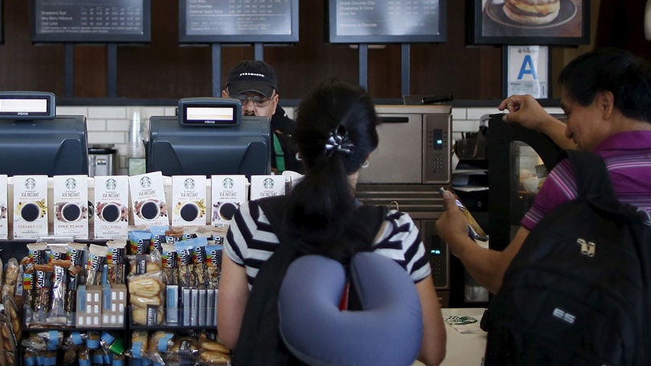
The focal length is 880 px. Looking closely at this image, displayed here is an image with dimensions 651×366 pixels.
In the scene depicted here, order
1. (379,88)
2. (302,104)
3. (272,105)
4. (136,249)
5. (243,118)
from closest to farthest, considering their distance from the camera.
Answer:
(302,104), (136,249), (243,118), (272,105), (379,88)

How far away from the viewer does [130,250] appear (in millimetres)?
2078

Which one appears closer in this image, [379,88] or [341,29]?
[341,29]

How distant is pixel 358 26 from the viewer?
196 inches

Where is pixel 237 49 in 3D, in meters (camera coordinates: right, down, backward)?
(-0.70, -1.06, -7.00)

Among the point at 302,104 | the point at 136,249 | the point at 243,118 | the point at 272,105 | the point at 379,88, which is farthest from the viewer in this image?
the point at 379,88

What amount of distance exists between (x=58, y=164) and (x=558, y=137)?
133 cm

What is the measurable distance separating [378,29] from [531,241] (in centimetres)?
343

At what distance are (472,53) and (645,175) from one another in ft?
18.5

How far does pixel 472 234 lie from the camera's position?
2119mm

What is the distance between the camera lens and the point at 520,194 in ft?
8.32

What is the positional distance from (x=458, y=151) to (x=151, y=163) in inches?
104

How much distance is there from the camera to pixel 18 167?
7.76ft

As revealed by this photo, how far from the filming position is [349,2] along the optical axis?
497cm

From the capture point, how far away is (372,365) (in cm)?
125

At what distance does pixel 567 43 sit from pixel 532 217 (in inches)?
136

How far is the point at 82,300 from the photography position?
1.96m

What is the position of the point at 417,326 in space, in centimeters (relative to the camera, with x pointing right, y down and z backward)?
(14, 21, -131)

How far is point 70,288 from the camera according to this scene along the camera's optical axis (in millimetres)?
1982

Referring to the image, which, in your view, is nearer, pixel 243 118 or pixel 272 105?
pixel 243 118

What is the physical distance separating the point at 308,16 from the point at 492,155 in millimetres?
4583

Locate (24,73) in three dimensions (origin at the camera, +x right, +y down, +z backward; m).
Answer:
(-2.36, -0.86, -6.95)

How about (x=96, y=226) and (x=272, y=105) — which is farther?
(x=272, y=105)
